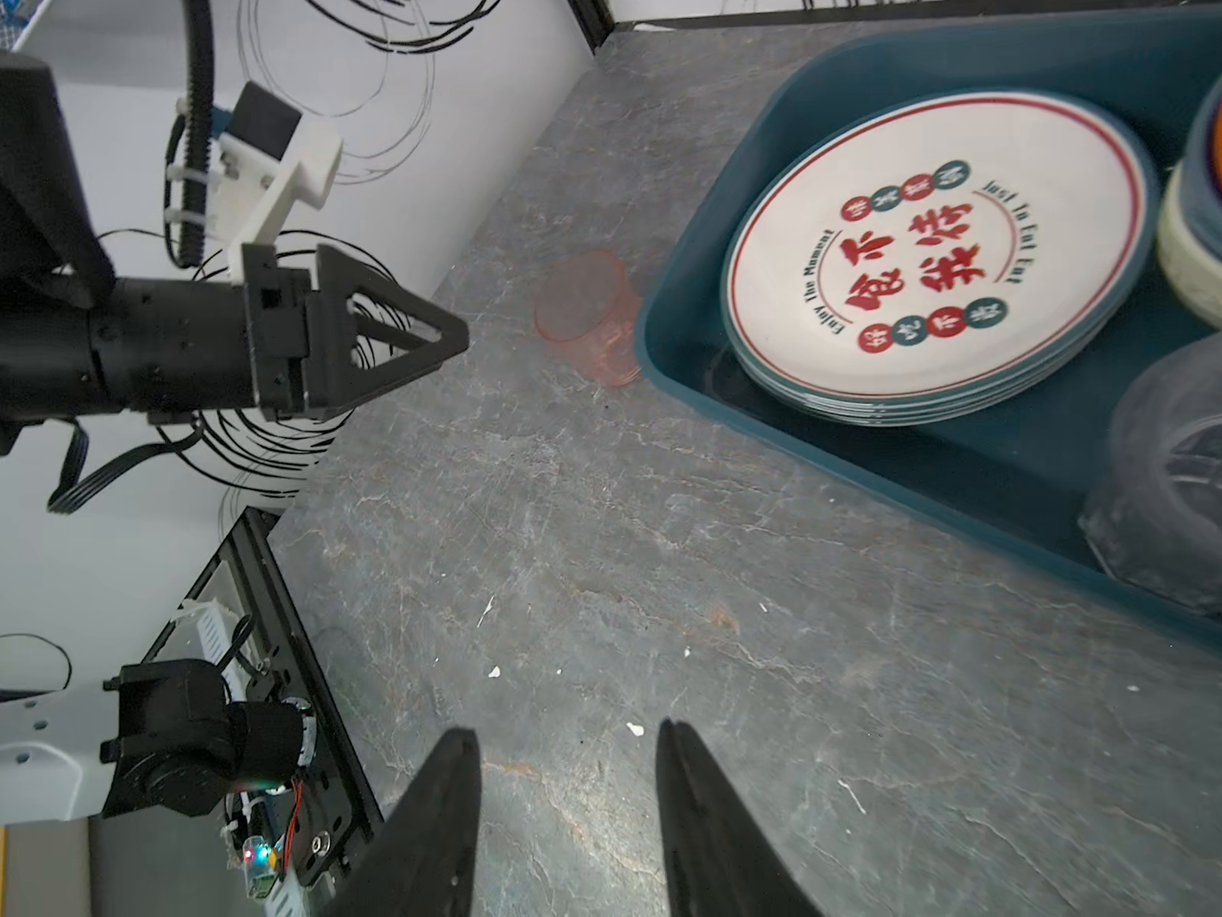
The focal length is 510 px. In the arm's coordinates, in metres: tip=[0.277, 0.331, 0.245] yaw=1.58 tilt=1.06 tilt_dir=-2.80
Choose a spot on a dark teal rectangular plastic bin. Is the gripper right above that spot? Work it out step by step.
Dark teal rectangular plastic bin: pixel (995, 472)
Where the gripper would land: (781, 753)
Gap right in the picture ≈ 0.131 m
Gap up in the picture ≈ 0.118 m
Picture right, in the arm's axes = (cos(yaw), sin(yaw)) = (cos(1.58), sin(1.58)) = (-0.009, 1.000)
Picture up, in the arm's axes = (-sin(yaw), cos(yaw)) = (-1.000, -0.009)
Move = gap right × picture right + gap up × picture up = 0.131 × (-0.009, 1.000) + 0.118 × (-1.000, -0.009) = (-0.119, 0.130) m
New position = tip + move = (0.277, 0.331) + (-0.119, 0.130) = (0.158, 0.461) m
Distance to move = √((-0.119)² + 0.130²) = 0.176 m
Lined up (within 0.02 m)? 0.176 ≥ 0.02, so no
